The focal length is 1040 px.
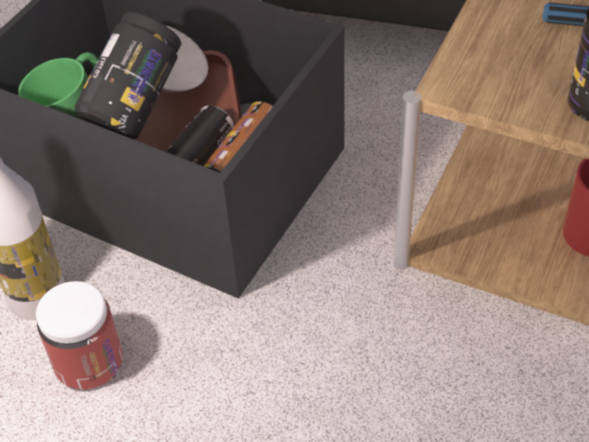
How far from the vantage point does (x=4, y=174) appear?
1158mm

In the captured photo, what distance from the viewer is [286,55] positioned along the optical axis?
4.594ft

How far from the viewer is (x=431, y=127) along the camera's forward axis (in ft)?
4.964

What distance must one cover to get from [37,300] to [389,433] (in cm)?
46.1

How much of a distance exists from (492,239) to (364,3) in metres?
0.470

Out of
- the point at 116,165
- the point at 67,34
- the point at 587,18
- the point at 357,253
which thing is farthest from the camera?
the point at 67,34

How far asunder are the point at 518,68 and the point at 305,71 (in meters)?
0.264

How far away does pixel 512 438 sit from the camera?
1.183 metres

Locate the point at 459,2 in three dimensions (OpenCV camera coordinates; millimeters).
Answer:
(243, -321, 1530)

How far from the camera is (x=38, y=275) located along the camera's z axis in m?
1.258

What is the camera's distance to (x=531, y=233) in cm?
135.5

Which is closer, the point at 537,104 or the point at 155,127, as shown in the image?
the point at 537,104

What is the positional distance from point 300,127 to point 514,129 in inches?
12.18

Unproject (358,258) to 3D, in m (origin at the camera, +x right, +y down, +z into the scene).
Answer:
(0.084, 0.049, 1.361)

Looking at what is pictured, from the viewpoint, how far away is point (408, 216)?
1.268 m

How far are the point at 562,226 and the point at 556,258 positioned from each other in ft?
0.185

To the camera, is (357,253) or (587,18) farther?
(357,253)

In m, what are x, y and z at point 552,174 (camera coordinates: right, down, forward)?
(0.353, -0.063, 1.420)

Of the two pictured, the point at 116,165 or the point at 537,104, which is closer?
the point at 537,104

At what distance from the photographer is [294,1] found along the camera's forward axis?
1.666 m

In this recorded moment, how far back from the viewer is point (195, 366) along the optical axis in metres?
1.262

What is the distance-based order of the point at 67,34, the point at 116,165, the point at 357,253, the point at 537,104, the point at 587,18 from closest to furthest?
the point at 587,18, the point at 537,104, the point at 116,165, the point at 357,253, the point at 67,34

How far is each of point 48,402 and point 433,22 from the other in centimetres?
83.3
